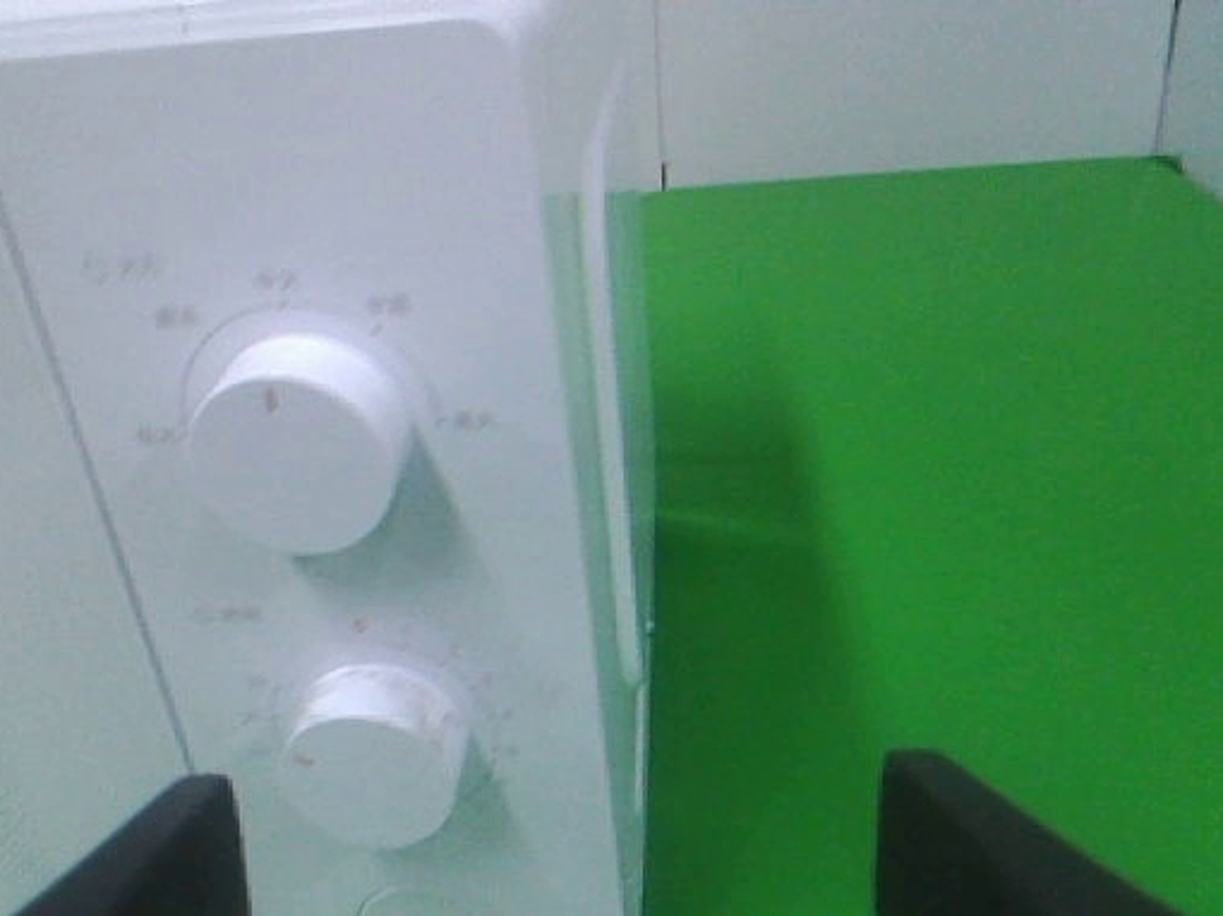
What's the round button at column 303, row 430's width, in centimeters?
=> 3.5
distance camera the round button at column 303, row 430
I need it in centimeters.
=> 20.5
